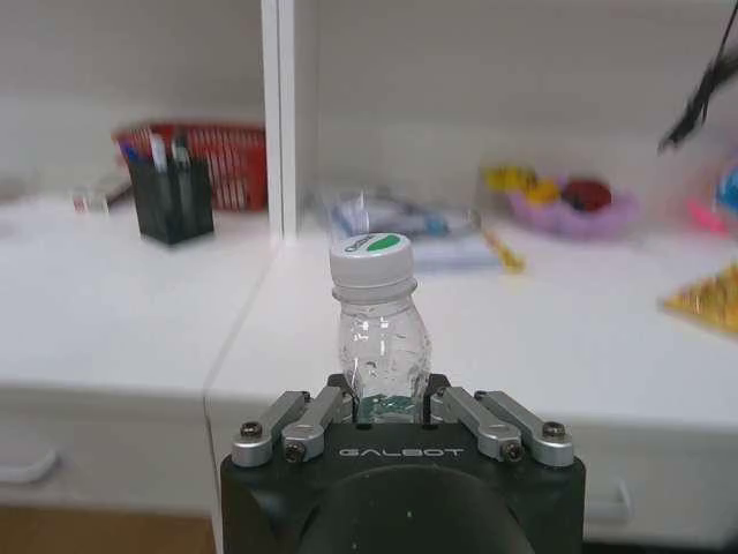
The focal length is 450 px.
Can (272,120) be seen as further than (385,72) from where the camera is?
No

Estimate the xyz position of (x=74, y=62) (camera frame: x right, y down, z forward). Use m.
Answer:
(-0.486, -0.370, 0.752)

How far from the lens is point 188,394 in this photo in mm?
369

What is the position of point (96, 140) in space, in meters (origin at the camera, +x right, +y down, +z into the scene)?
(-0.481, -0.256, 0.805)

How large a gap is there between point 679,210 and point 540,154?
293mm

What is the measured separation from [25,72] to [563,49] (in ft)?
2.956

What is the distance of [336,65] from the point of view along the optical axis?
0.743 metres

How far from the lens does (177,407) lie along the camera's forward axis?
0.370 m

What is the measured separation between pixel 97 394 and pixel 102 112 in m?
0.618

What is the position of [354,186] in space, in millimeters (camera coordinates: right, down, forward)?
(-14, -175, 826)

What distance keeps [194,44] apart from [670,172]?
0.859 metres

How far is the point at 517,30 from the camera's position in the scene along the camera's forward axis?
0.712 meters

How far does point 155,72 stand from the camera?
0.754m

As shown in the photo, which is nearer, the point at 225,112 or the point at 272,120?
the point at 272,120

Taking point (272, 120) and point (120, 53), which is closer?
point (272, 120)

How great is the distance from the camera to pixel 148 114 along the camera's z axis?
78.3cm

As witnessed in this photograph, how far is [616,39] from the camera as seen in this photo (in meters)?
0.716

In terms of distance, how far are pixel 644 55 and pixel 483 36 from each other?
0.267 m

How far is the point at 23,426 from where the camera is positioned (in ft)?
1.257

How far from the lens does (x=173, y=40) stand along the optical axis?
2.405 feet

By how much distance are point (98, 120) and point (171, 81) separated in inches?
6.14
